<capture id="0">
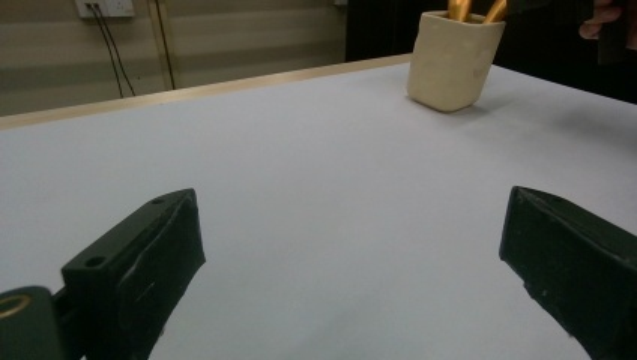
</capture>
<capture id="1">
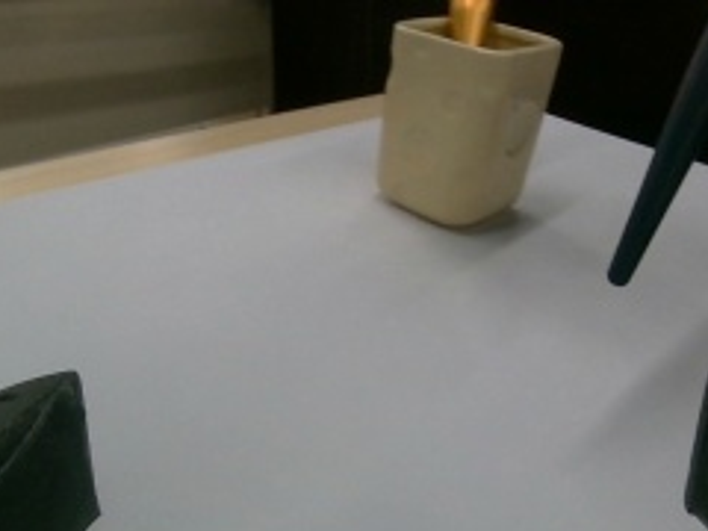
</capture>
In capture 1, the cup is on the right.
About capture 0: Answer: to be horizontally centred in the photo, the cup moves left.
